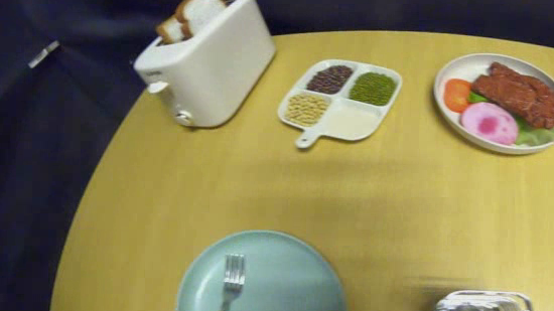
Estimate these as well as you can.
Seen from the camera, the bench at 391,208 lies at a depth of 0.346 m.
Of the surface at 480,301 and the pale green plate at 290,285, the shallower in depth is the surface at 480,301.
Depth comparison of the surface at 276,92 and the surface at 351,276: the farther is the surface at 276,92.
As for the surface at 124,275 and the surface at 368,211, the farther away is the surface at 124,275.
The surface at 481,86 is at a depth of 0.385 m.
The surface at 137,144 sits 0.600 m from the camera.
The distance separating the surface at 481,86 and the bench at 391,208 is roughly 0.242 m.
